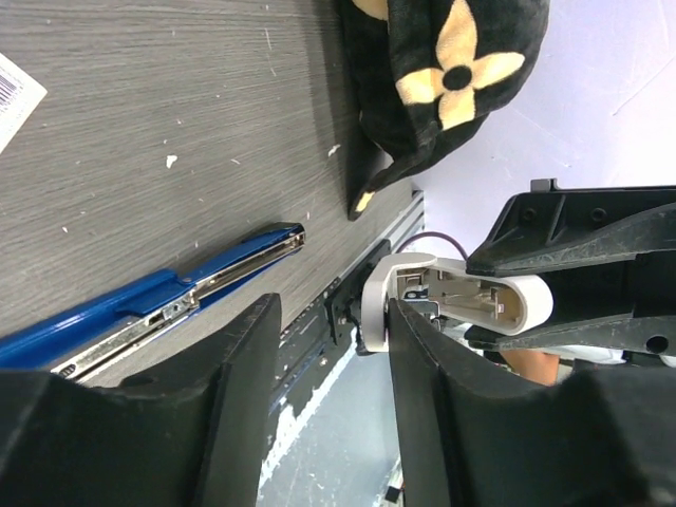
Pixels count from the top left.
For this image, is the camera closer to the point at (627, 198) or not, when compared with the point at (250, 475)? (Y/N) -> N
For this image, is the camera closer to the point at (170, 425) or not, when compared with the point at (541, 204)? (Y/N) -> Y
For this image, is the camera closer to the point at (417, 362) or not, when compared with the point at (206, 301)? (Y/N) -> Y
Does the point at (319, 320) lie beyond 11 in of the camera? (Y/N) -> Y
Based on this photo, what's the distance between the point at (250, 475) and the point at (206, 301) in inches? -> 8.1 in
